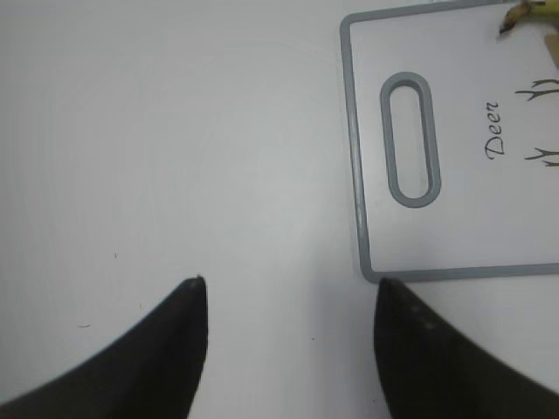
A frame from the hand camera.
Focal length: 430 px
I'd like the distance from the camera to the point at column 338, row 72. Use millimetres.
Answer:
368 millimetres
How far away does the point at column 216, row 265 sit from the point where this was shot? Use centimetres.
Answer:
36.9 centimetres
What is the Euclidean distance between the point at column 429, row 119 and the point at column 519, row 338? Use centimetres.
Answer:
18.3 centimetres
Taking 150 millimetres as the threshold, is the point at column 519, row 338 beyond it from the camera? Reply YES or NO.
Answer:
YES
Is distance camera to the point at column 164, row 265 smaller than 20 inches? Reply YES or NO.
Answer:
YES
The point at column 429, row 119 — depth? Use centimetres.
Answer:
34.9 centimetres
